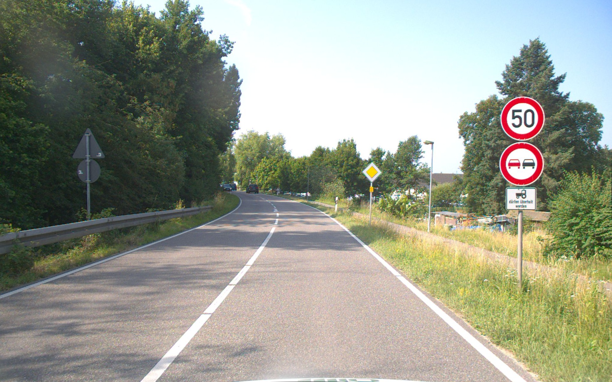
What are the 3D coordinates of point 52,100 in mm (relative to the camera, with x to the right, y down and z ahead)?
(-9893, -3189, 19721)

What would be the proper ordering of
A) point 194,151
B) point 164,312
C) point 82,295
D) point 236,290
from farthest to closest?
point 194,151 > point 236,290 > point 82,295 > point 164,312

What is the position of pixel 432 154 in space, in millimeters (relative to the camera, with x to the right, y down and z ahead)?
(6527, -1732, 27622)

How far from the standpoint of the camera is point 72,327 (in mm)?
5898

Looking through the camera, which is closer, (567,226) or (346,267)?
(346,267)

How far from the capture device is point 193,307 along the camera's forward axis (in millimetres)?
6908

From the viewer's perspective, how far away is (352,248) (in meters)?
14.7

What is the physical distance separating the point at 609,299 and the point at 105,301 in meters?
6.39

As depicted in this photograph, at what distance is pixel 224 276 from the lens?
9447 millimetres

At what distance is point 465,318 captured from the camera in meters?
6.63

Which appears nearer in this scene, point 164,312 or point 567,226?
point 164,312

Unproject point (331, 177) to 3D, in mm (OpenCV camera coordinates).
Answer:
(2905, -1423, 75256)

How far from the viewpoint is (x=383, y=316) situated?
663cm

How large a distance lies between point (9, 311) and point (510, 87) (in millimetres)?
61453

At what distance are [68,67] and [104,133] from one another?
879 centimetres

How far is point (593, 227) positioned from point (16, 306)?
542 inches

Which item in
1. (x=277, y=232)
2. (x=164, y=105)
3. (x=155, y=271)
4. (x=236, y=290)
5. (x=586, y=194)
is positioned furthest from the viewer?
(x=164, y=105)

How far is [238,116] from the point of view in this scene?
72.5m

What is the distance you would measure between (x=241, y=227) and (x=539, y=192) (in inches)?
628

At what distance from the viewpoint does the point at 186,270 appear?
32.9 feet

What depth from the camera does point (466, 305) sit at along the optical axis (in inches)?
272

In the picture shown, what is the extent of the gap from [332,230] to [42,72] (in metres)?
13.0

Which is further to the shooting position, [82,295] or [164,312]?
[82,295]
